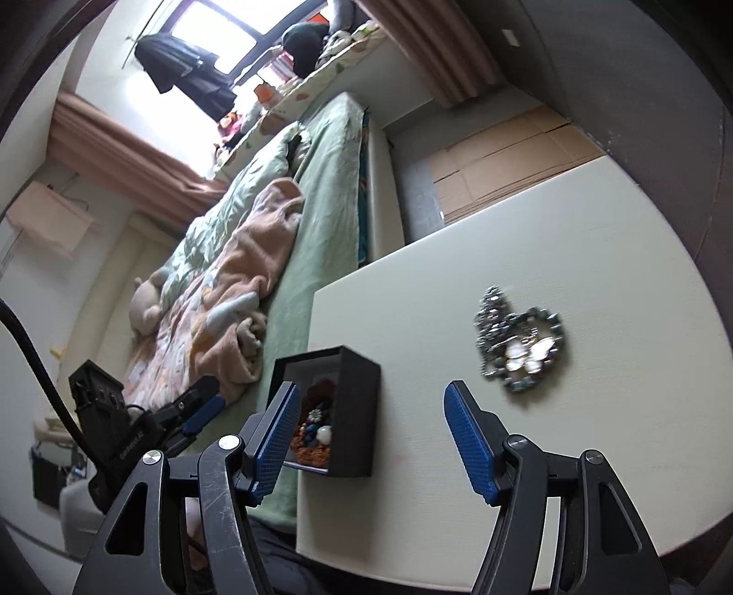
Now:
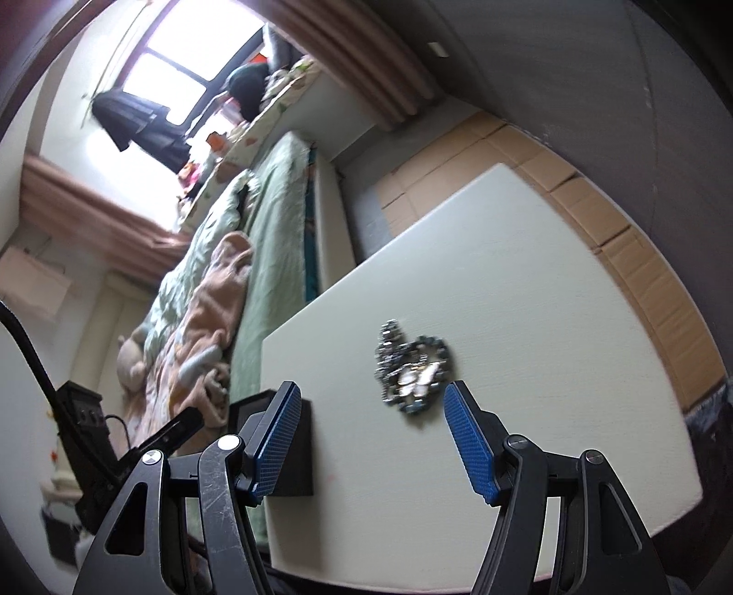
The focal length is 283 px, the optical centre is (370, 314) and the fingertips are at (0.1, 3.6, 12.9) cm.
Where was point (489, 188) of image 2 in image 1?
[594, 175]
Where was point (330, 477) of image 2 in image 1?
[397, 457]
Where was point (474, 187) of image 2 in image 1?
[579, 172]
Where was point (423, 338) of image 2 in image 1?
[535, 310]
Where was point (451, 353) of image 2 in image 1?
[564, 331]
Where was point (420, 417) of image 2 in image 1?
[525, 395]
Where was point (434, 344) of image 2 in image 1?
[549, 319]
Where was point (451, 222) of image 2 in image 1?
[556, 200]
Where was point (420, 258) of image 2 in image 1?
[526, 229]
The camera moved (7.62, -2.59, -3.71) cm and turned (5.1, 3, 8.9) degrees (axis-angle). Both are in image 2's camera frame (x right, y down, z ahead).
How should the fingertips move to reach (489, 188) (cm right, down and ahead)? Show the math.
Match in image 1: (594, 175)
Lens distortion: too large to triangulate
Depth: about 26.1 cm
Right of the camera: about 12.6 cm
Down from the camera: about -13.5 cm
Offset = (right, down, depth) - fingertips = (12.6, -13.5, 26.1) - (0.1, 3.6, 12.9) = (12.5, -17.1, 13.2) cm
Between the fingers? no
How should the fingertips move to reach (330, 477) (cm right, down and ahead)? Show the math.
Match in image 1: (397, 457)
Lens distortion: too large to triangulate
Depth: about 25.7 cm
Right of the camera: about -4.2 cm
Down from the camera: about 16.9 cm
Offset = (right, down, depth) - fingertips = (-4.2, 16.9, 25.7) - (0.1, 3.6, 12.9) = (-4.3, 13.3, 12.8) cm
Between the fingers? no
